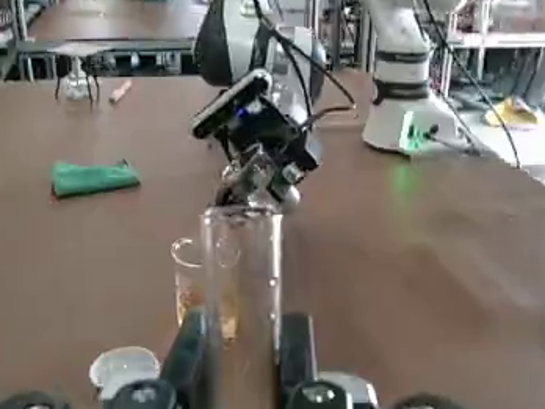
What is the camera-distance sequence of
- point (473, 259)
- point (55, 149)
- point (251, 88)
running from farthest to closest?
1. point (55, 149)
2. point (473, 259)
3. point (251, 88)

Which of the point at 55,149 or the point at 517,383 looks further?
the point at 55,149

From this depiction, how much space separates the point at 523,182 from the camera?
1127 millimetres

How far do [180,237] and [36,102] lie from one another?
84.5 centimetres

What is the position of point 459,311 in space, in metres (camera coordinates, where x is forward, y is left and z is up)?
(0.761, -0.231, -0.130)

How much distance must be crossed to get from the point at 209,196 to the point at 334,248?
264mm

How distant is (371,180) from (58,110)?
2.676 ft

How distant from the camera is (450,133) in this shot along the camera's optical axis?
4.194 ft

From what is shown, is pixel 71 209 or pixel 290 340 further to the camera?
pixel 71 209

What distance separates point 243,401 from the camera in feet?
0.444

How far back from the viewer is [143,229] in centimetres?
94.2

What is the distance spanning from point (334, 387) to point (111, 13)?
316.7cm

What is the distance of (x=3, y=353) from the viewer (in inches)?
26.73

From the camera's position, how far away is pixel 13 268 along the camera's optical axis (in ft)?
2.735

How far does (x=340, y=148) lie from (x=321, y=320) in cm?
60.1

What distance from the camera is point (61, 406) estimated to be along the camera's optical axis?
0.111 meters

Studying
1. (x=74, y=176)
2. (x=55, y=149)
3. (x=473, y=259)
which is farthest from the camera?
(x=55, y=149)

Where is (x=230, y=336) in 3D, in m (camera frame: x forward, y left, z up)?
(0.136, 0.009, -0.028)

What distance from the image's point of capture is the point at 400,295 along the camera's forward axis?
791 mm

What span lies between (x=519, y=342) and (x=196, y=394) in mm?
665

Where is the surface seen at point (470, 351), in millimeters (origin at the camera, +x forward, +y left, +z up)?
(694, -222, -164)

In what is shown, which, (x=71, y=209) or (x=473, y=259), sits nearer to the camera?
(x=473, y=259)

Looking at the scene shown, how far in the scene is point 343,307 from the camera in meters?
0.765
